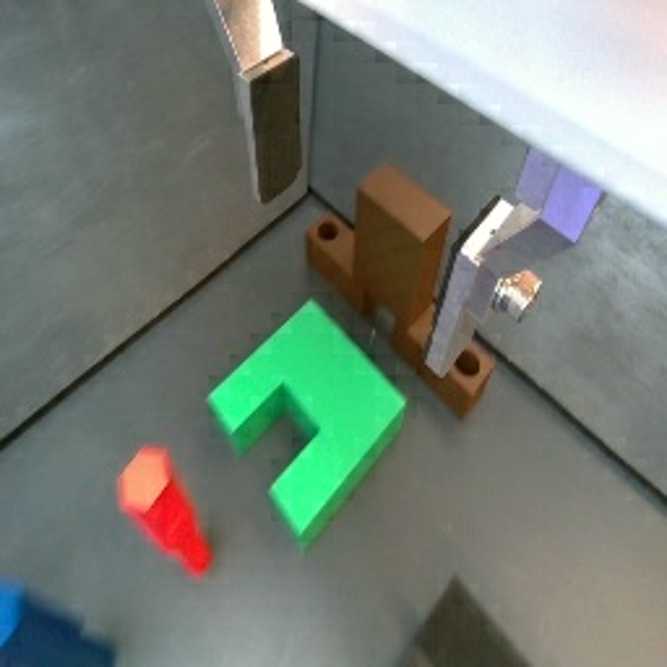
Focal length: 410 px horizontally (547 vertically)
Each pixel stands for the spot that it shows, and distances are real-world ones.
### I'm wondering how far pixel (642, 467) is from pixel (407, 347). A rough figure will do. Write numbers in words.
eighteen centimetres

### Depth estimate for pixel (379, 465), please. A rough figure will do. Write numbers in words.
thirty centimetres

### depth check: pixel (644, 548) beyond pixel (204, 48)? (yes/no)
no

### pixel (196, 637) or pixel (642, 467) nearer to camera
pixel (196, 637)

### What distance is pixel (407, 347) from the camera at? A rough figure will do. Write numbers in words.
thirty-three centimetres

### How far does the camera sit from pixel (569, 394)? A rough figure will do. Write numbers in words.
thirty-one centimetres

